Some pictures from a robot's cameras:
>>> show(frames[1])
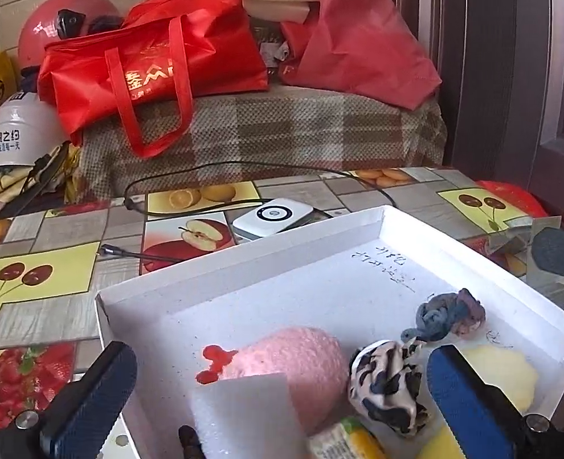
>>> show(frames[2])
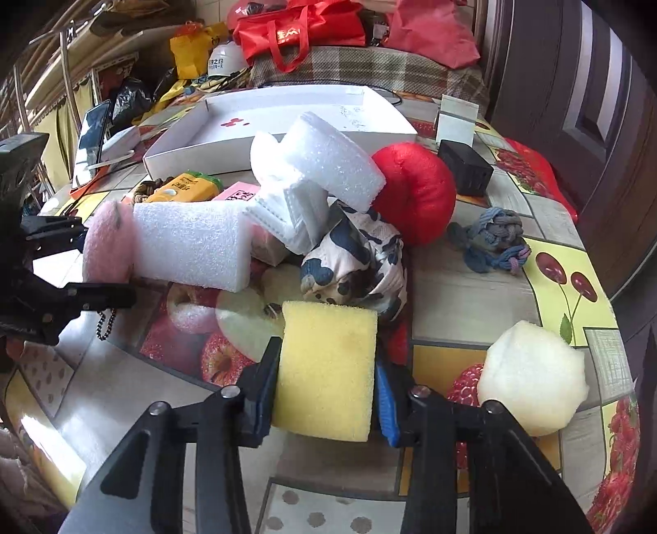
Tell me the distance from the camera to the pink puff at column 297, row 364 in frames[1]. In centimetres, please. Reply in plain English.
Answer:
17.7 cm, roughly.
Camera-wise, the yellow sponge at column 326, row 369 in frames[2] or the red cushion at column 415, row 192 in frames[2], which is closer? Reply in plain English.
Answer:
The yellow sponge is closer.
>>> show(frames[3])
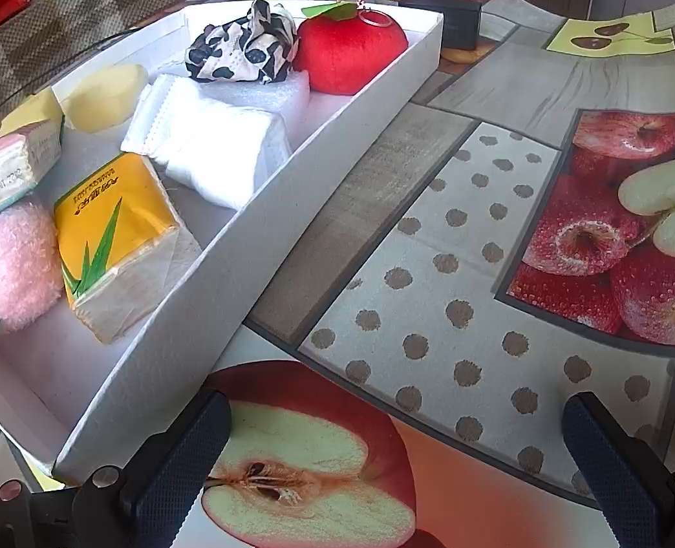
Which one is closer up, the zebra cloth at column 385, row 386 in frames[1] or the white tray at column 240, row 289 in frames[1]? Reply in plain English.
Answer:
The zebra cloth is nearer the lens.
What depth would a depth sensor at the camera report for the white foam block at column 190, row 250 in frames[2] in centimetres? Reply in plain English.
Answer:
Roughly 11.2 cm.
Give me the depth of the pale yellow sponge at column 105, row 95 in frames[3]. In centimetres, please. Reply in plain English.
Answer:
Approximately 22.3 cm.
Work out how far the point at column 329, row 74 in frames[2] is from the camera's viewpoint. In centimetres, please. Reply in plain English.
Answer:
Roughly 56.7 cm from the viewpoint.
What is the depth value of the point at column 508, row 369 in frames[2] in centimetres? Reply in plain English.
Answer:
It's roughly 8.8 cm from the lens.
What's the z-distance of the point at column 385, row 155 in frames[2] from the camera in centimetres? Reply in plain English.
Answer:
About 12.4 cm.
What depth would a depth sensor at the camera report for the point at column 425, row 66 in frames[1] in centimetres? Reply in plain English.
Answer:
That's 57.6 cm.
